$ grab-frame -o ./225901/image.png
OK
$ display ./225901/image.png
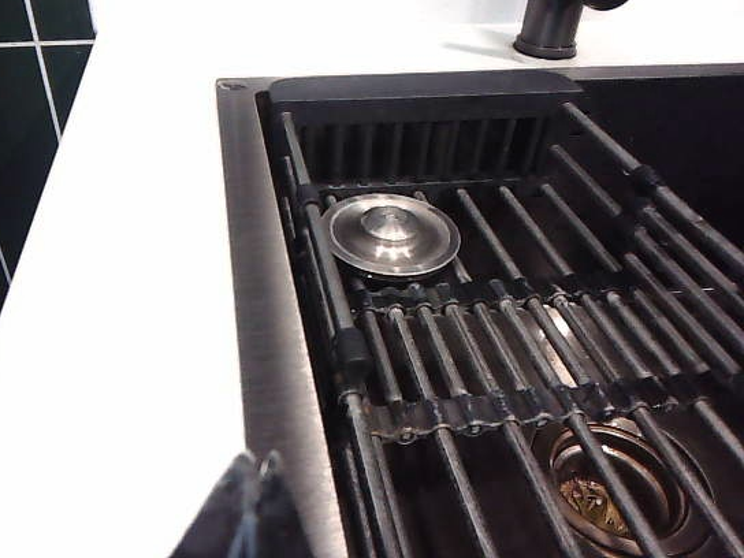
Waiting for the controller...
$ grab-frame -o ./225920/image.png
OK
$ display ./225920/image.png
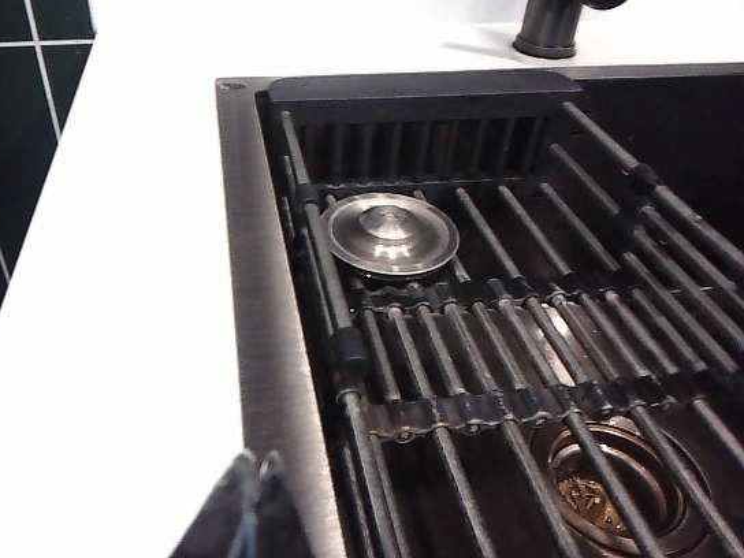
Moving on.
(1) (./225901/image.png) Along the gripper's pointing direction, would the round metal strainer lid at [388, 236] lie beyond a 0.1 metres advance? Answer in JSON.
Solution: {"result": true}
